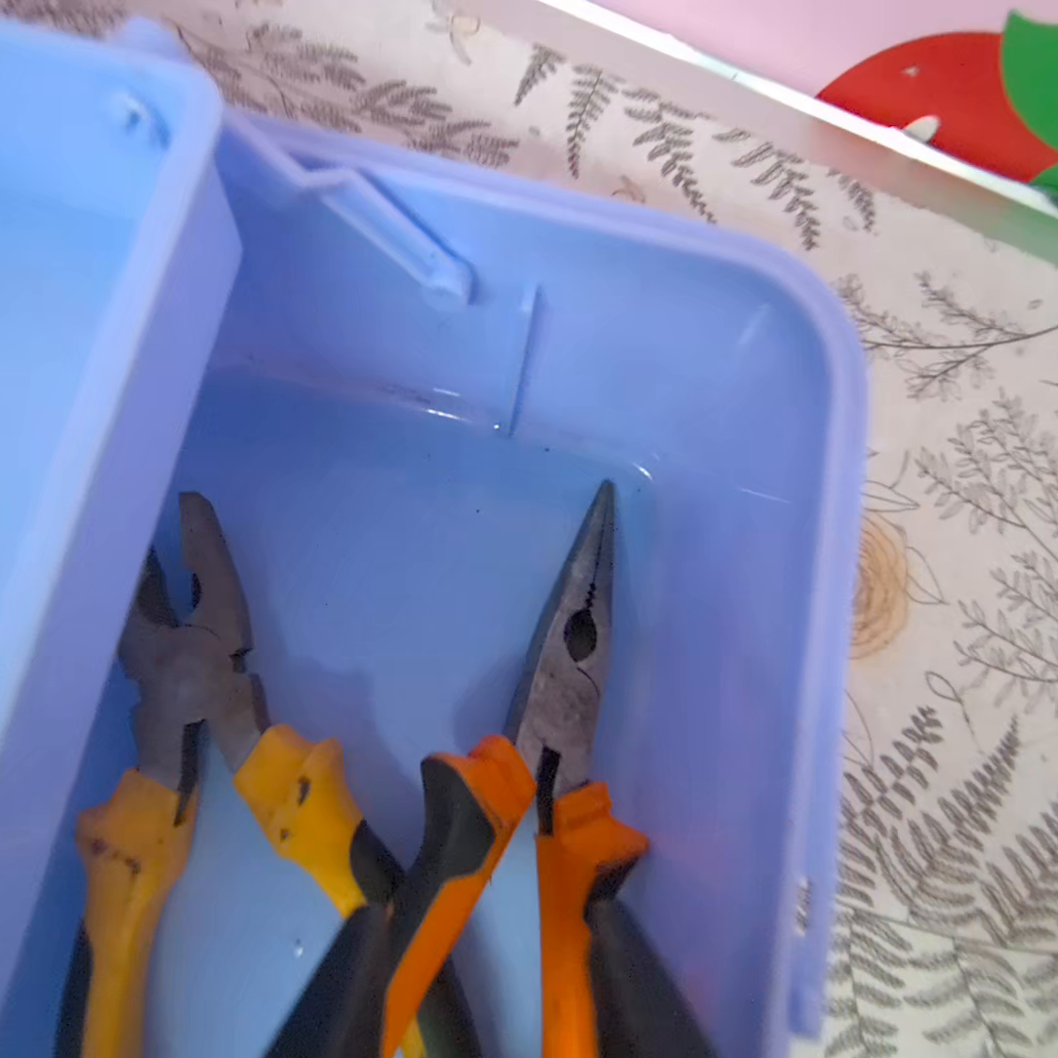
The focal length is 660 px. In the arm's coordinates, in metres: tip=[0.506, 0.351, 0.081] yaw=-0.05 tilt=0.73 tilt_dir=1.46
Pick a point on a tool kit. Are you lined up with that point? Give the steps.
Tool kit: at (112, 425)
Where the gripper would land if lowered vertically: (474, 908)
Error right in the picture ≈ -0.047 m
Error up in the picture ≈ 0.061 m
Picture right, in the arm's axes = (cos(yaw), sin(yaw)) = (cos(-0.05), sin(-0.05)) = (0.999, -0.050)
Picture up, in the arm's axes = (-sin(yaw), cos(yaw)) = (0.050, 0.999)
Move = error right × picture right + error up × picture up = -0.047 × (0.999, -0.050) + 0.061 × (0.050, 0.999) = (-0.044, 0.063) m
Target = tip + move = (0.506, 0.351) + (-0.044, 0.063) = (0.462, 0.414) m
Distance to move = √((-0.044)² + 0.063²) = 0.077 m
Lined up (within 0.02 m)? 0.077 ≥ 0.02, so no
